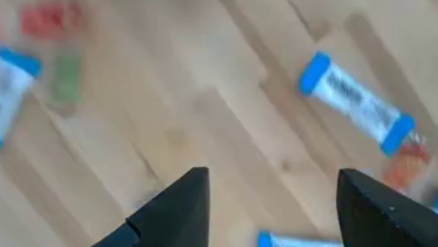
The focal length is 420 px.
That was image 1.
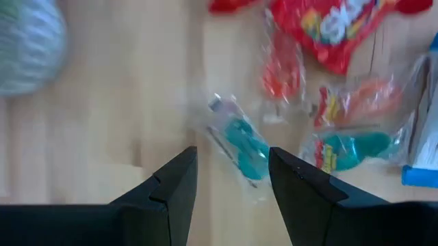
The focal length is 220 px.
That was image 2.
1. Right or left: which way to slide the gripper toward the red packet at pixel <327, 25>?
Going by the photo, right.
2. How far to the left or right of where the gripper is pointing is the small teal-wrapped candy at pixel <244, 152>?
My estimate is 8 mm right.
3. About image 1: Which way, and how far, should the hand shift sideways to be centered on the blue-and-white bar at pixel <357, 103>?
About 77 mm right, I think.
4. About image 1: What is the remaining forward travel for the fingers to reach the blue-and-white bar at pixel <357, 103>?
The blue-and-white bar at pixel <357, 103>: 217 mm.
